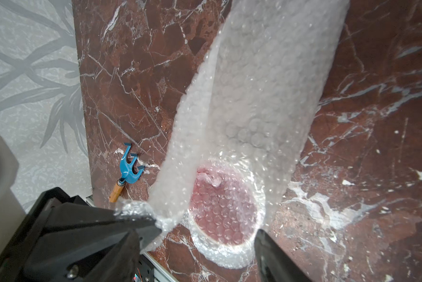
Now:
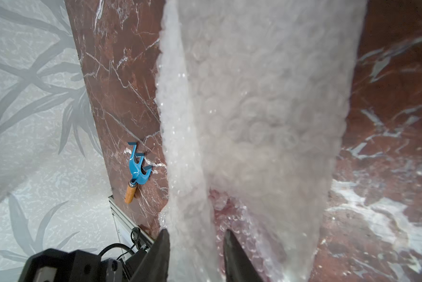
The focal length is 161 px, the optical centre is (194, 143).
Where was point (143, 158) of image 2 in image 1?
[136, 158]
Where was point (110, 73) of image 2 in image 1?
[112, 78]
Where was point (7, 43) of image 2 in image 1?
[5, 32]
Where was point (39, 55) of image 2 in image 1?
[36, 48]
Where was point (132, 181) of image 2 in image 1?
[121, 180]
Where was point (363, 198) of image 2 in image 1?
[306, 193]
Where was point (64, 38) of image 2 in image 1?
[65, 36]
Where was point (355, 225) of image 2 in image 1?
[301, 212]
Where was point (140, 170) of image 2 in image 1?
[131, 170]
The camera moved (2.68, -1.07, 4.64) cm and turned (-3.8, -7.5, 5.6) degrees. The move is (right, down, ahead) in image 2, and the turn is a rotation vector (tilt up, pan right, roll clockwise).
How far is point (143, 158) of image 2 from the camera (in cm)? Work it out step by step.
Match in image 1: (136, 158)
Lens distortion: small
Corrected for the turn = (136, 158) rotated by (3.8, 7.5, -5.6) degrees = (160, 151)
Shift in x = 160 - 143 = 17 px
Pixels from centre = 160 - 194 = -34 px
Depth = (focal length · move right - pixels from centre · move ahead) / shift = (161 · 2.68 - (-34) · 4.64) / 17 = (431.48 - (-157.76)) / 17 = 589.24 / 17 = 34.7 cm
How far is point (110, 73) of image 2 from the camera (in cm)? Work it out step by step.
Match in image 1: (112, 78)
Lens distortion: small, but non-square pixels can throw off triangulation
Depth by eye ≈ 36.2 cm
